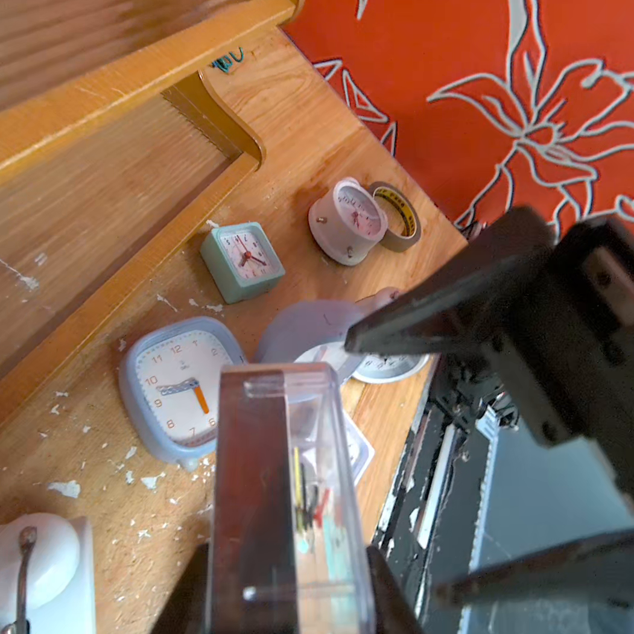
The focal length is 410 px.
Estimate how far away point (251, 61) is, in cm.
55.6
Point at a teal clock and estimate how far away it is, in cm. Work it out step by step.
Location: (239, 257)
Endpoints: (211, 274), (271, 244)
Span in the image = sqrt((271 - 211)^2 + (274 - 244)^2) = 67 px
Actual span: about 6.7 cm
Distance = focal length * actual span / span in the image = 410 * 6.7 / 67 = 41.0 cm
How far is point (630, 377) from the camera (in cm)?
13.7
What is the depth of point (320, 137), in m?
0.572
